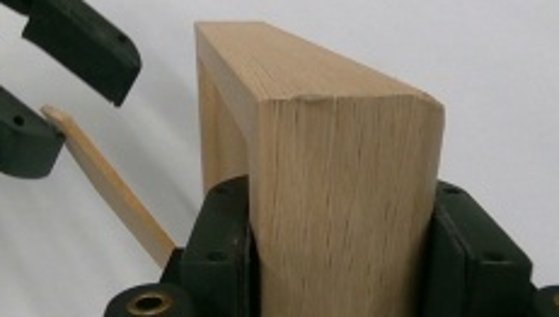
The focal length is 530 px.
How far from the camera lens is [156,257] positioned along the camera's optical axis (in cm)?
24.3

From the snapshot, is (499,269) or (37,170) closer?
(499,269)

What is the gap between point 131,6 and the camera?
0.361m

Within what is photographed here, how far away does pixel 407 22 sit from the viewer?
32.6 centimetres

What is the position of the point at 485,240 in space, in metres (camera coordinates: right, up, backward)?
(0.031, -0.012, -0.077)

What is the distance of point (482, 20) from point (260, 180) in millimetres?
287

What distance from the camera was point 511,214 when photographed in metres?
0.239

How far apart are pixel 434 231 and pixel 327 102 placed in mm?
28

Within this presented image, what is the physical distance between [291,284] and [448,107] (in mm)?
224

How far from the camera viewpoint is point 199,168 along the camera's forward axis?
275mm

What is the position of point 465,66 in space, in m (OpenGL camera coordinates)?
(0.105, 0.051, -0.299)

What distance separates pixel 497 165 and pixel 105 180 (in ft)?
0.634

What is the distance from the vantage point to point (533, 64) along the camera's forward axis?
296mm

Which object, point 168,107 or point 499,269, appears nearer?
point 499,269

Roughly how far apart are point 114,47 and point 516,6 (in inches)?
10.00

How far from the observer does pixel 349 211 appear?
80 mm

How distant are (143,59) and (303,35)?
0.099 m

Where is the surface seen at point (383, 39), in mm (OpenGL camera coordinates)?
(62, 70, -319)

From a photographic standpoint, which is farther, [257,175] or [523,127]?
[523,127]

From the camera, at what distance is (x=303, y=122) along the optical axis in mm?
77

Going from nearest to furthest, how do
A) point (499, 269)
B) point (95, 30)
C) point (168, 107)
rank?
point (499, 269) < point (95, 30) < point (168, 107)

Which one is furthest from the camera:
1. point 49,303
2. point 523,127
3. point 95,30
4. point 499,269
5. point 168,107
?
point 168,107

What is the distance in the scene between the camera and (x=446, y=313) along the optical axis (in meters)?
0.078
